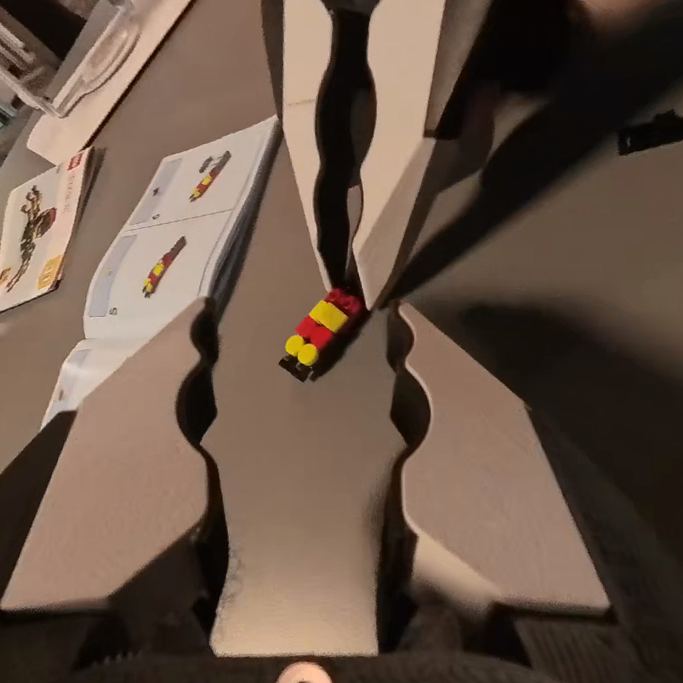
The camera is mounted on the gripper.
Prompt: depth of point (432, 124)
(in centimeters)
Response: 14.0 centimetres

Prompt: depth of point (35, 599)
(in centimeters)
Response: 5.9 centimetres

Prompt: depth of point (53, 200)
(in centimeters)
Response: 38.6 centimetres

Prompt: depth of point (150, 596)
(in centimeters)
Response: 6.2 centimetres

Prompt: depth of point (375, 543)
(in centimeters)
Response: 15.1 centimetres

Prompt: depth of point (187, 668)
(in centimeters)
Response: 5.0 centimetres

